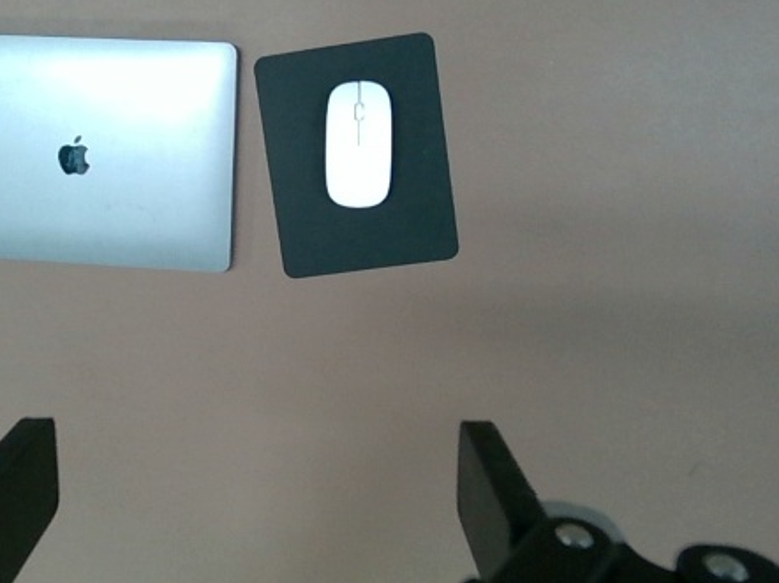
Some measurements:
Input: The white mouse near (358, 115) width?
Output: 5.8 cm
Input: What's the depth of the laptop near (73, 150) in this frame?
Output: 63.8 cm
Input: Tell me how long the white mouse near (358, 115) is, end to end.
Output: 11.2 cm
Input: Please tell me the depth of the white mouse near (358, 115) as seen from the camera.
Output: 60.7 cm
